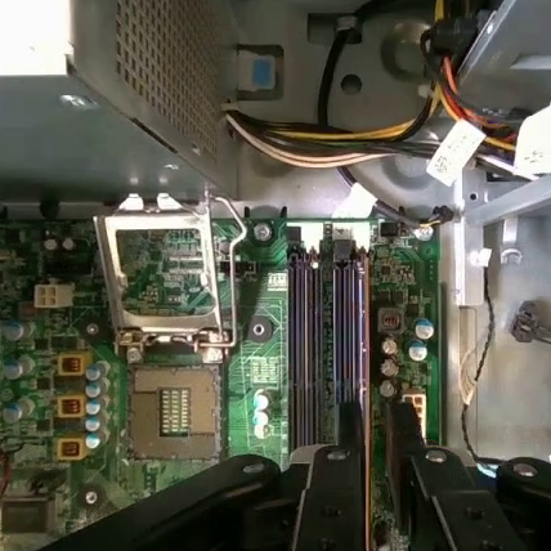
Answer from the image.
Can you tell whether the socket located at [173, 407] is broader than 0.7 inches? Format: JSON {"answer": true}
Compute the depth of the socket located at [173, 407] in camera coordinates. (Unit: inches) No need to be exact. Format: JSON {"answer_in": 9}
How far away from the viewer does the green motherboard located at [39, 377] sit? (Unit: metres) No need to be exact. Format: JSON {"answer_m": 0.23}
